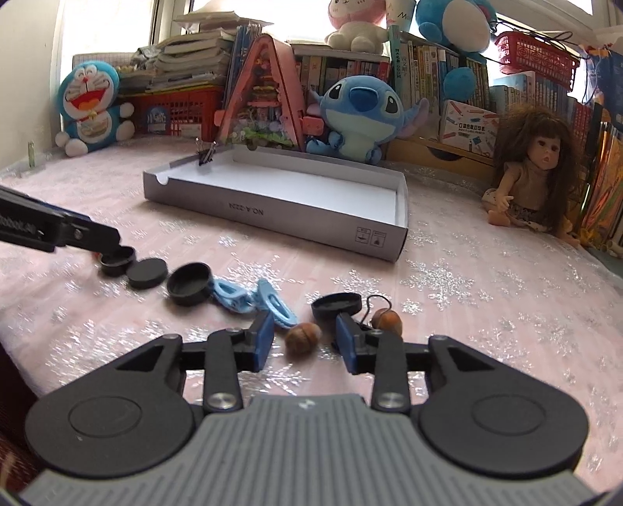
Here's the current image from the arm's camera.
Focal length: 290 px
Operator: closer to camera: pixel (417, 317) or pixel (325, 73)? Use a full sentence.
Robot: When pixel (417, 317) and pixel (325, 73) are compared by distance to the camera, the closer is pixel (417, 317).
Operator: Pixel (291, 293) or pixel (161, 37): which one is nearer the camera? Use a full sentence.
Robot: From the camera's viewpoint, the closer of pixel (291, 293) and pixel (161, 37) is pixel (291, 293).
Operator: Checking: how far is pixel (191, 248) from my camera right now? Use a full sentence.
Robot: The depth at pixel (191, 248) is 237 mm.
